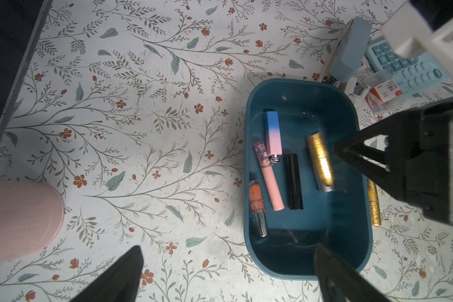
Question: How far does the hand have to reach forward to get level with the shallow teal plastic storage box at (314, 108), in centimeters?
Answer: 23.7

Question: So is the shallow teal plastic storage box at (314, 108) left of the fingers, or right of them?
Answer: right

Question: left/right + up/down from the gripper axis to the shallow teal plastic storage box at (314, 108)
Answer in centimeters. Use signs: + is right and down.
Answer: [14.9, -2.1]

